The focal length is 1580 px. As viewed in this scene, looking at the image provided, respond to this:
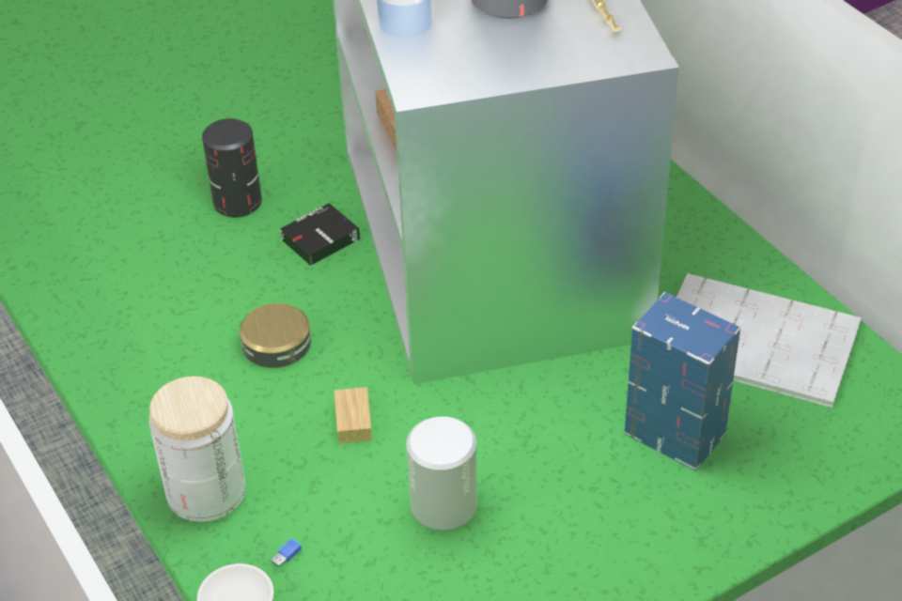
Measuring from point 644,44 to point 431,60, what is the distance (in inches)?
8.91

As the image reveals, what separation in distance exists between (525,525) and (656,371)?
221mm

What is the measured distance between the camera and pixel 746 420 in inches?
72.27

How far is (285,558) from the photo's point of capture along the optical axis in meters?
1.700

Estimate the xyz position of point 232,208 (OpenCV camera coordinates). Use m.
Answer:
(-0.289, -0.123, 2.100)

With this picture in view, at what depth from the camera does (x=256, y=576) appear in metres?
1.679

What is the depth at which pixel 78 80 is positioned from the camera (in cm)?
235.1

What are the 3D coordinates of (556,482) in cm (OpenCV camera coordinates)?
(11.8, 20.4, 177.6)

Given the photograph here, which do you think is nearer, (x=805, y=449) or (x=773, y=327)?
(x=805, y=449)

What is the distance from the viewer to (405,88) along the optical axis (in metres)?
1.636

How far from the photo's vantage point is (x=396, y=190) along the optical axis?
182.1 centimetres

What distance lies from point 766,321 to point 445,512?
49.8 centimetres

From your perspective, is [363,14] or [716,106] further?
[716,106]

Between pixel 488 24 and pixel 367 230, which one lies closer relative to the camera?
pixel 488 24

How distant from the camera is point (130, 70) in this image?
2.365 metres

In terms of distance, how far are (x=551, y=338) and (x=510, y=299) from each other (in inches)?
3.61

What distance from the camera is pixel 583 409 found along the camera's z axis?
185.3 centimetres
